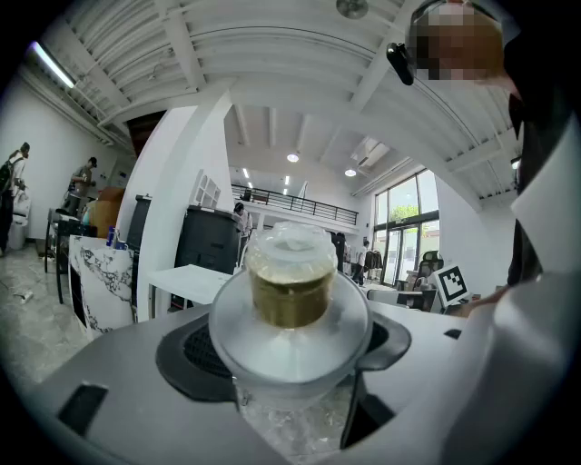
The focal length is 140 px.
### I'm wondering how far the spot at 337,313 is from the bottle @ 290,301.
The spot at 337,313 lies at a distance from the bottle @ 290,301 of about 32 mm.

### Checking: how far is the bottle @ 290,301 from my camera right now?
The depth of the bottle @ 290,301 is 59 mm.

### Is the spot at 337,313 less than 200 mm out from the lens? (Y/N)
Y

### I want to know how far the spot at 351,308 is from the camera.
Looking through the camera, the spot at 351,308 is about 71 mm away.

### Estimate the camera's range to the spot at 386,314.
The spot at 386,314 sits 67 mm from the camera.

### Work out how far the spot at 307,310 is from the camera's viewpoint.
Relative to the camera, the spot at 307,310 sits at a depth of 61 mm.

